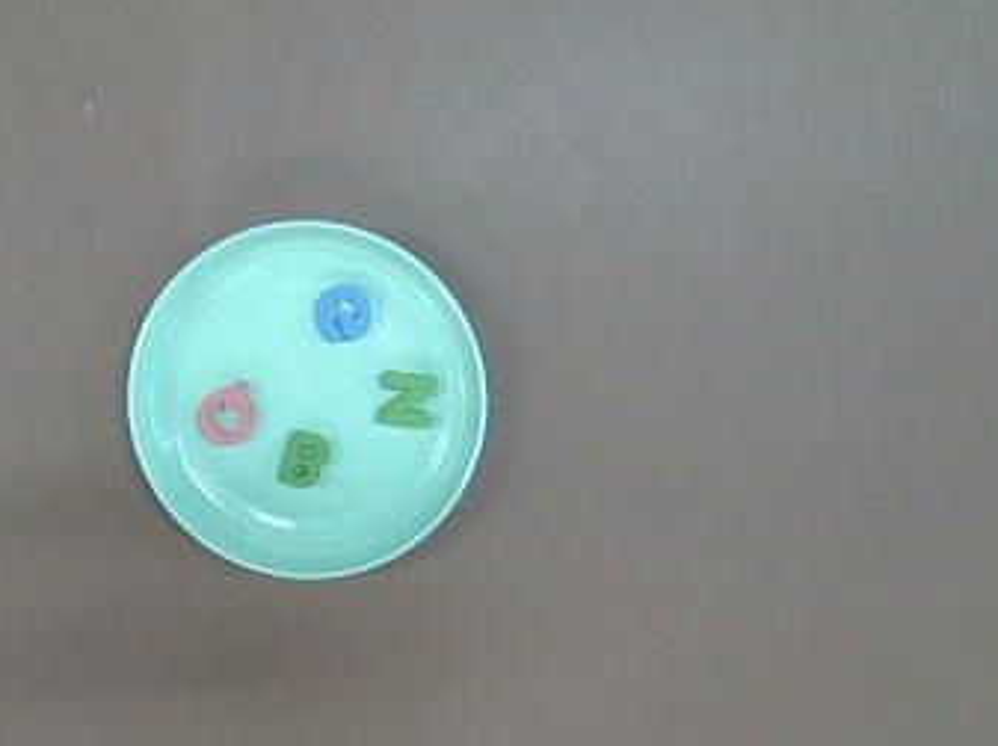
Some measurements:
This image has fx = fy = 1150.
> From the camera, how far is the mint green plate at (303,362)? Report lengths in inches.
Estimated at 25.6 in.
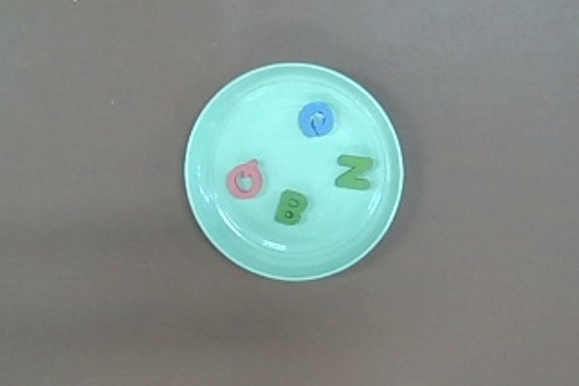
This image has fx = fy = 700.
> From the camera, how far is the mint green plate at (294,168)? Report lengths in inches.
Estimated at 25.7 in.
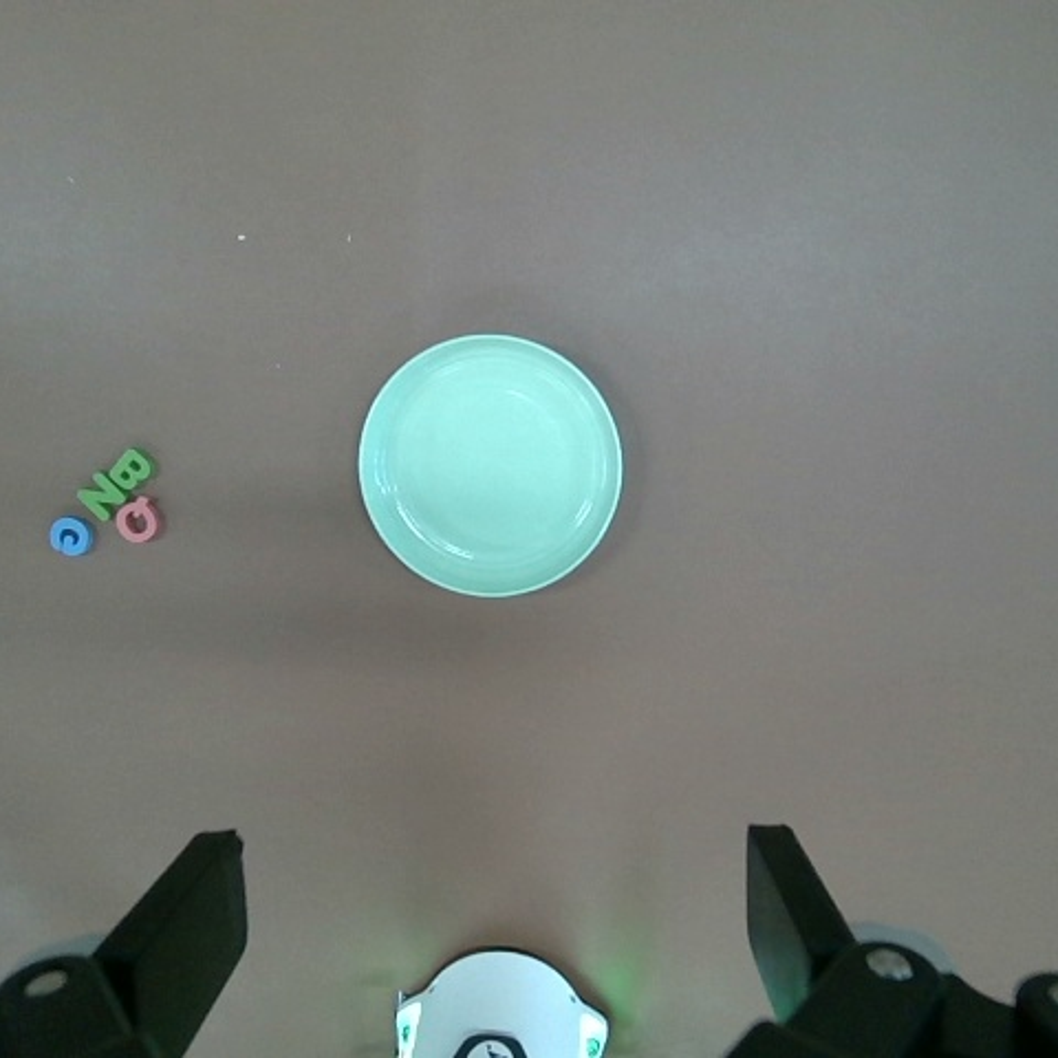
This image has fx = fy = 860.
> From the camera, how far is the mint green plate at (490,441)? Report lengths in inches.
Estimated at 25.9 in.
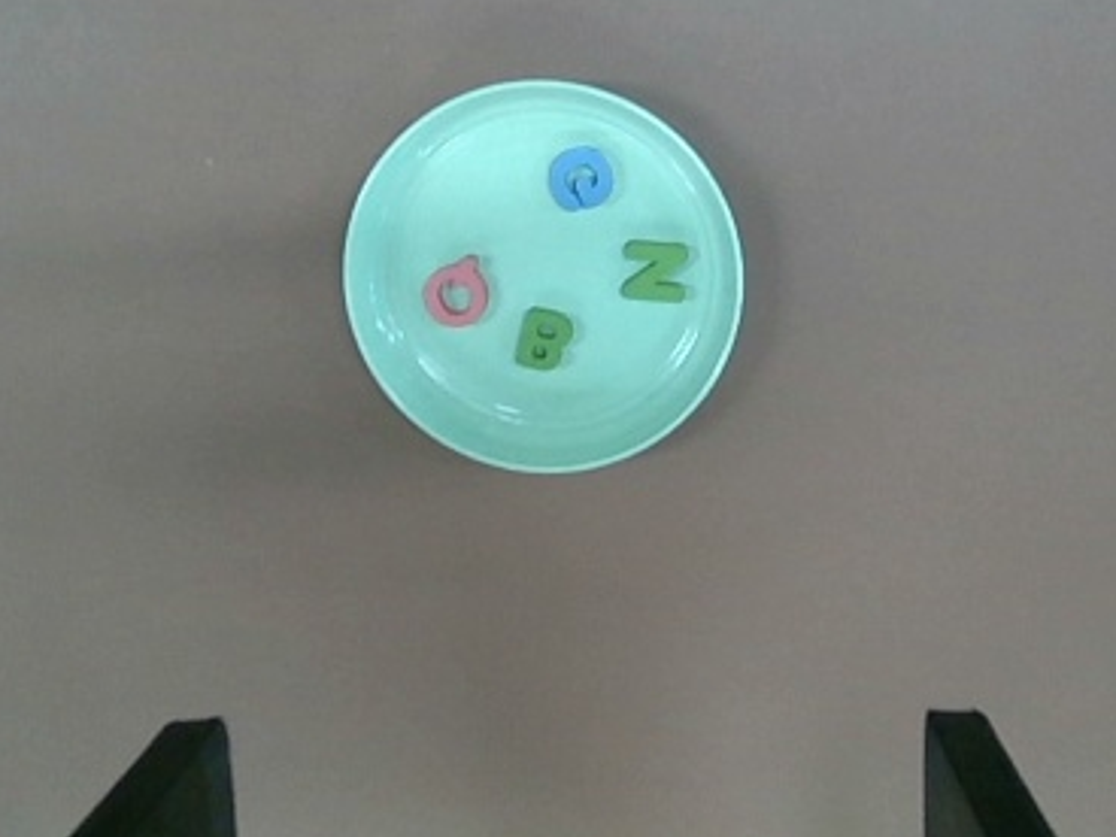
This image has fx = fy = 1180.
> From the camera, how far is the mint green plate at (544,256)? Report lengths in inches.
Estimated at 23.6 in.
